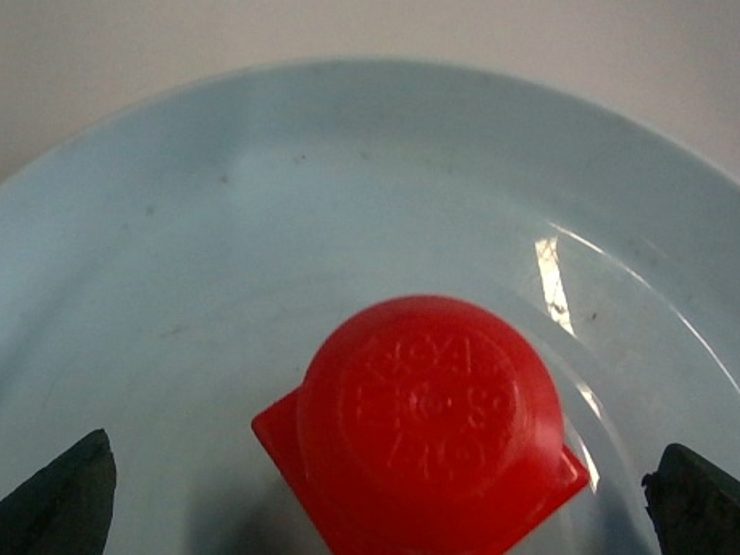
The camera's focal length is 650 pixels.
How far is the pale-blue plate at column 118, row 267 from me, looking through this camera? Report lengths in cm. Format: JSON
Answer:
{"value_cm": 12.7}
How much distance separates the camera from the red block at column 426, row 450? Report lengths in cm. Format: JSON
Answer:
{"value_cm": 7.2}
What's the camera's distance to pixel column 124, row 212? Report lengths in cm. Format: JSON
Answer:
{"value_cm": 12.9}
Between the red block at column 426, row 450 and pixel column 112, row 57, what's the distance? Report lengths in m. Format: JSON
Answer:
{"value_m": 0.143}
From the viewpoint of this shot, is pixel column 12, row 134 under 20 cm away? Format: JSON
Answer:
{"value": true}
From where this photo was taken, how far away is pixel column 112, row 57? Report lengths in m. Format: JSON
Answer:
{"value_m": 0.167}
